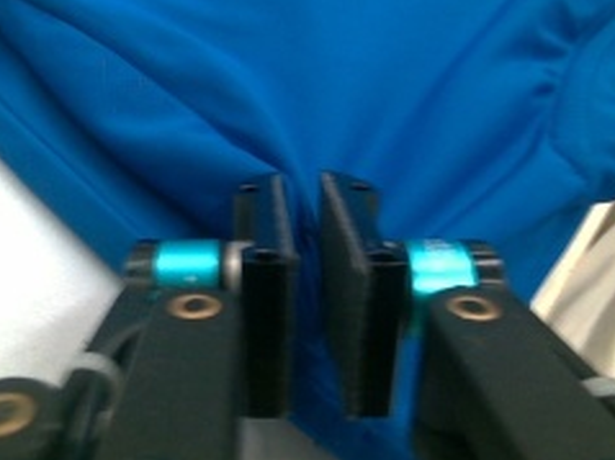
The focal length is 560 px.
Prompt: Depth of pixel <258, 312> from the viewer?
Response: about 8.2 cm

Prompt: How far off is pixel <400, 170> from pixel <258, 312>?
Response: about 8.4 cm

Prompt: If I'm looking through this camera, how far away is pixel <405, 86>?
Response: about 17.4 cm

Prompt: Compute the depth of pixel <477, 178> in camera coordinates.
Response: about 16.1 cm

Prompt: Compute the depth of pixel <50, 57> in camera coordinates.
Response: about 12.5 cm

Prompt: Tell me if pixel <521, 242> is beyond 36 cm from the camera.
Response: no

